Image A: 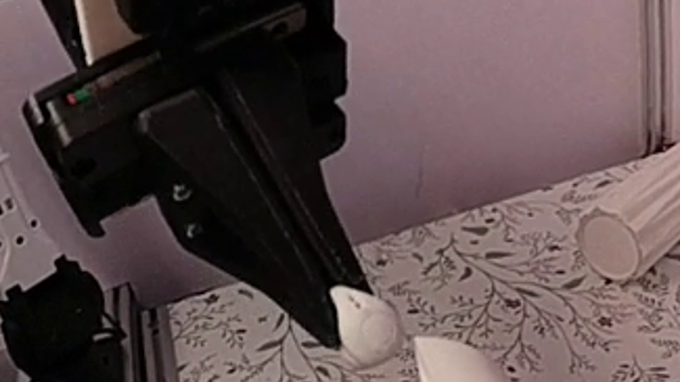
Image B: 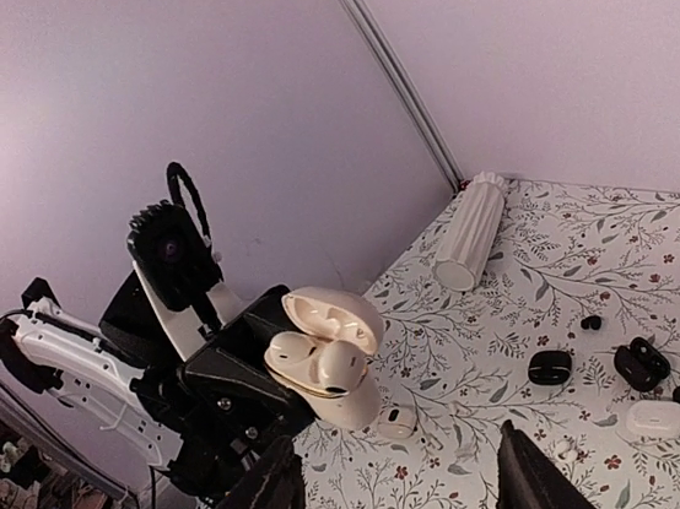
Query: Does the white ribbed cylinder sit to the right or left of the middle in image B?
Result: Right.
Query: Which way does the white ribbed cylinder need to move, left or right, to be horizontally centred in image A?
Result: Left.
